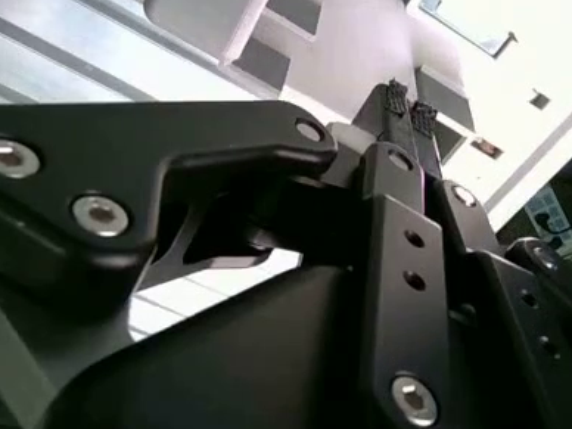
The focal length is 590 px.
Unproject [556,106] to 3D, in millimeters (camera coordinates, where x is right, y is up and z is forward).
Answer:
(154, 62, 324)

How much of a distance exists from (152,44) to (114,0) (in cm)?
2.7

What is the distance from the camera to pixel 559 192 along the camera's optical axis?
3.974 ft

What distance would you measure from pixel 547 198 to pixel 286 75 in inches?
39.64

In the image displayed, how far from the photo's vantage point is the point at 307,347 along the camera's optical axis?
7.9 cm

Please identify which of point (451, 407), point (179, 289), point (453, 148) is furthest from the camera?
point (179, 289)

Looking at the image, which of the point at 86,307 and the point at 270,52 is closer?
the point at 86,307

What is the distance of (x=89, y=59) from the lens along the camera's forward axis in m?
0.32

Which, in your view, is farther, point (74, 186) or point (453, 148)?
point (453, 148)

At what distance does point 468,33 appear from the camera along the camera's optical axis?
0.29 metres

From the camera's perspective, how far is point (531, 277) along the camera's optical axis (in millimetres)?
106

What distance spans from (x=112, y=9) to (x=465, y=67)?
183mm

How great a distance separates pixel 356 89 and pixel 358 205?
22.6cm

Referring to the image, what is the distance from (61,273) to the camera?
0.242 ft

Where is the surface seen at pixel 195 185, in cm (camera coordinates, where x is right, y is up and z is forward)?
(-1.5, 0.5, 10.2)

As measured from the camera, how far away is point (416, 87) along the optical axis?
1.048 ft

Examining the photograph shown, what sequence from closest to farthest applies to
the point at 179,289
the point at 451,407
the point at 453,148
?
1. the point at 451,407
2. the point at 453,148
3. the point at 179,289

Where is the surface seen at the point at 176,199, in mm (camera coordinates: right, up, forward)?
(-18, 2, 102)

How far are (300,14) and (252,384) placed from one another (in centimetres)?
24.2

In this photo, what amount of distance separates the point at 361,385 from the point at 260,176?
0.06m

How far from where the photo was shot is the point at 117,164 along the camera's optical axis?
87 mm

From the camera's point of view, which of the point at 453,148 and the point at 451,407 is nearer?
the point at 451,407

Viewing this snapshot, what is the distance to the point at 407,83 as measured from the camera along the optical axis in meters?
0.32
